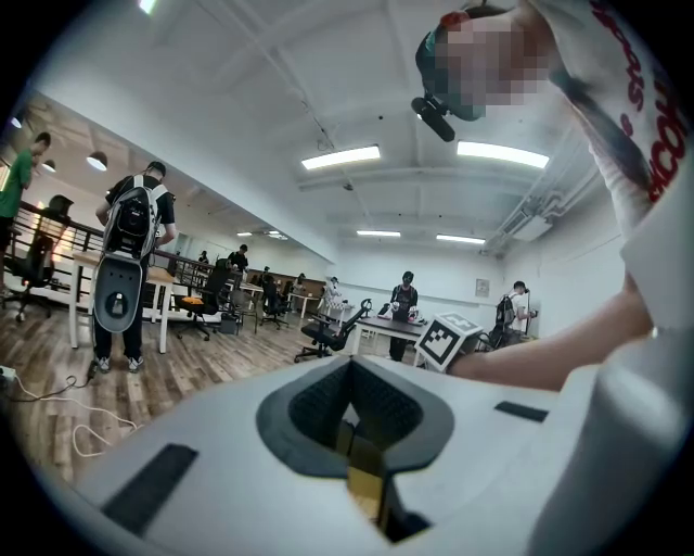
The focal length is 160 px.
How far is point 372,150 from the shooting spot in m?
1.724

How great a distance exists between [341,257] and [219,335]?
438.5 cm

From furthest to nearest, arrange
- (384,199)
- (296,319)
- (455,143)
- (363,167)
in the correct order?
1. (296,319)
2. (384,199)
3. (363,167)
4. (455,143)

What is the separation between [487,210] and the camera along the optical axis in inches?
112.57

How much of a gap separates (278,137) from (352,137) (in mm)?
1438

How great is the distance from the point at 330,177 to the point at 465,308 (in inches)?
200.83

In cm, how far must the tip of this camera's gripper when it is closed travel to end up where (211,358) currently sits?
208.0

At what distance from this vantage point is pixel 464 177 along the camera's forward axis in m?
2.259

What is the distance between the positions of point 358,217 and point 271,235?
9.245 feet

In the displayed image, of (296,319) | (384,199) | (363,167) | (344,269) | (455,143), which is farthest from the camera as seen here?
(344,269)

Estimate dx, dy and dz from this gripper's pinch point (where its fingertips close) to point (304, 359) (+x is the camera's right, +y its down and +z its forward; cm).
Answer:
(-60.2, 107.5, 194.2)

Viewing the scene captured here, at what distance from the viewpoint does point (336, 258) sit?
19.014 feet

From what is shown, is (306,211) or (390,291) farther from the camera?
(390,291)

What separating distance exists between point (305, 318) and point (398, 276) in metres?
3.186

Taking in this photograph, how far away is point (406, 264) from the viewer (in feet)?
16.312

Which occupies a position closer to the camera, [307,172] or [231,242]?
[307,172]

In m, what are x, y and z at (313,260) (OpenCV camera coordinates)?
(-1.244, -0.632, 5.912)

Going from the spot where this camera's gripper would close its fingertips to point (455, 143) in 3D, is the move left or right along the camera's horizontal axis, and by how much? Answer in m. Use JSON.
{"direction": "right", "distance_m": 1.711}

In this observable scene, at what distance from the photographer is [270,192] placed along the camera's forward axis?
2.991 meters

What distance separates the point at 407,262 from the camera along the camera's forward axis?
496.4 centimetres

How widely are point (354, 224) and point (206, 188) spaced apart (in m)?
3.687

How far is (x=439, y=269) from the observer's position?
181.15 inches

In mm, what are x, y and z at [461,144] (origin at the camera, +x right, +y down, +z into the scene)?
(1251, -1459, 1290)

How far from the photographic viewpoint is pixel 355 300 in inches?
215.78

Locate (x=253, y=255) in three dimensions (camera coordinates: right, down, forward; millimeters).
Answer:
(-3406, -776, 5397)

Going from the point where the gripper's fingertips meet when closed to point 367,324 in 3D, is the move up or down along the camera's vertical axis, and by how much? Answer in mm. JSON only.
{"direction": "down", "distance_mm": 417}
